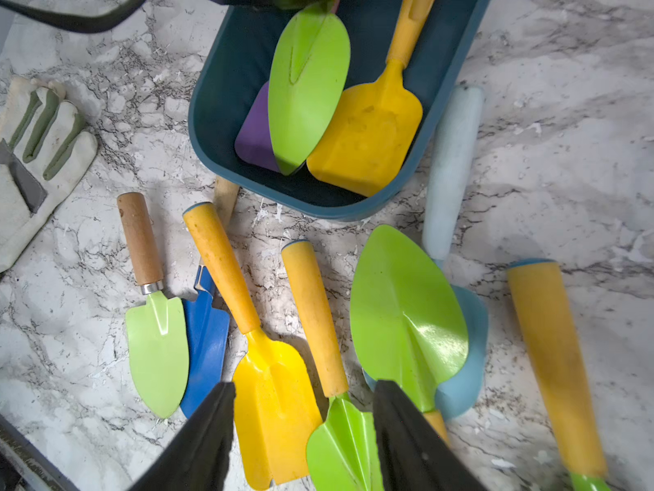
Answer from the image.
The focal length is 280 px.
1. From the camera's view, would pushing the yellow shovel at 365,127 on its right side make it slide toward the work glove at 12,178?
Yes.
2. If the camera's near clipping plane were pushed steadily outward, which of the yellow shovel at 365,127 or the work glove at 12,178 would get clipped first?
The yellow shovel.
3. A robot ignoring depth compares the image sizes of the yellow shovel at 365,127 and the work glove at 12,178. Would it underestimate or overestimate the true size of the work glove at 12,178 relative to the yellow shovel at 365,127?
Underestimate.
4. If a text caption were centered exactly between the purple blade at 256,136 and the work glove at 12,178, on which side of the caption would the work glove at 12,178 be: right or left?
Left.
